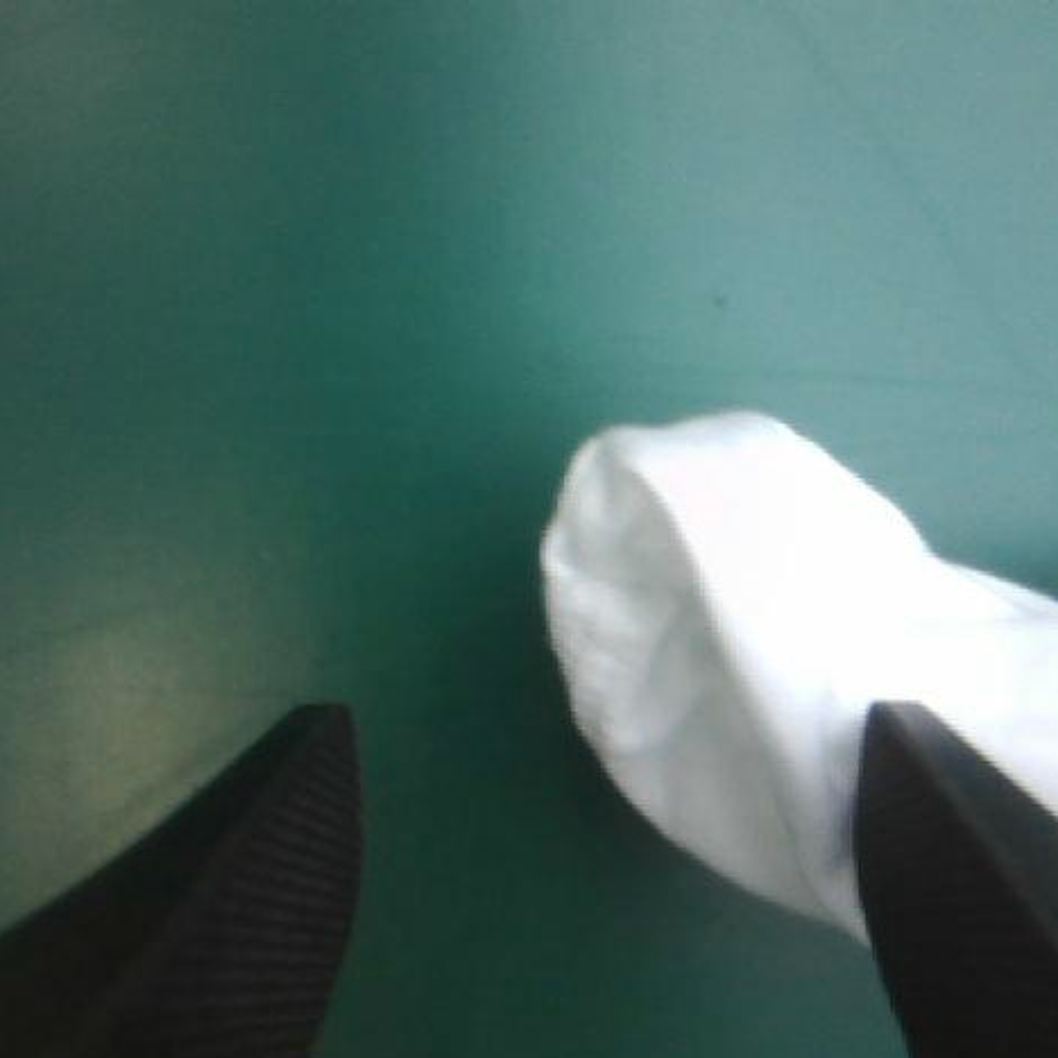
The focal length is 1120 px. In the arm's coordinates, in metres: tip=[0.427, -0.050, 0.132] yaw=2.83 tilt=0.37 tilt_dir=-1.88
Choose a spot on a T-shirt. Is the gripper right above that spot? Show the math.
T-shirt: at (728, 615)
Going straight down, the gripper lands at: (618, 741)
Error right in the picture ~ 0.013 m
Error up in the picture ~ 0.017 m
Picture right, in the arm's axes = (cos(yaw), sin(yaw)) = (cos(2.83), sin(2.83)) = (-0.952, 0.307)
Picture up, in the arm's axes = (-sin(yaw), cos(yaw)) = (-0.307, -0.952)
Move = error right * picture right + error up * picture up = 0.013 * (-0.952, 0.307) + 0.017 * (-0.307, -0.952) = (-0.018, -0.012) m
Goal = tip + move = (0.427, -0.050) + (-0.018, -0.012) = (0.409, -0.062) m
Length of the move = sqrt((-0.018)**2 + (-0.012)**2) = 0.022 m
Lined up (within 0.02 m)? 0.022 >= 0.02, so no
